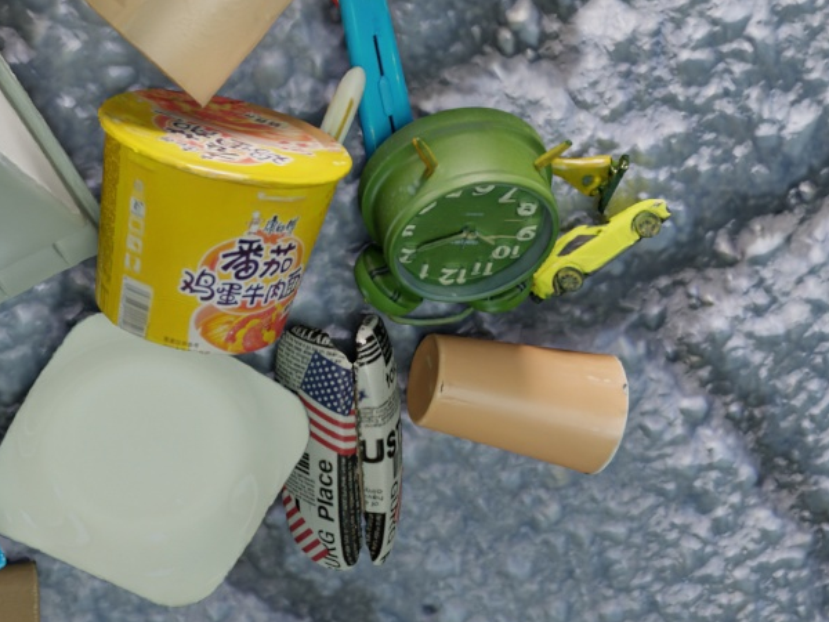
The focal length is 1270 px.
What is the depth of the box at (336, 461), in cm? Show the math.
Endpoints: (323, 331), (339, 569)
True span ≈ 14.9 cm
Apparent span = √((339 - 323)² + (569 - 331)²) = 239 px
Distance = focal length × true span / apparent span = 1270 × 14.9 / 239 = 79.2 cm
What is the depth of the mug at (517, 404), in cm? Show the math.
Endpoints: (405, 391), (627, 419)
True span ≈ 14.1 cm
Apparent span = √((627 - 405)² + (419 - 391)²) = 224 px
Distance = focal length × true span / apparent span = 1270 × 14.1 / 224 = 79.9 cm
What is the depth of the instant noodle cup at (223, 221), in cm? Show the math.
Endpoints: (223, 98), (223, 353)
True span ≈ 14.0 cm
Apparent span = 353 - 98 = 255 px
Distance = focal length × true span / apparent span = 1270 × 14.0 / 255 = 69.7 cm
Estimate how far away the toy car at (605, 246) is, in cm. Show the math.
Endpoints: (531, 292), (664, 200)
True span ≈ 10.2 cm
Apparent span = √((664 - 531)² + (292 - 200)²) = 162 px
Distance = focal length × true span / apparent span = 1270 × 10.2 / 162 = 80.0 cm
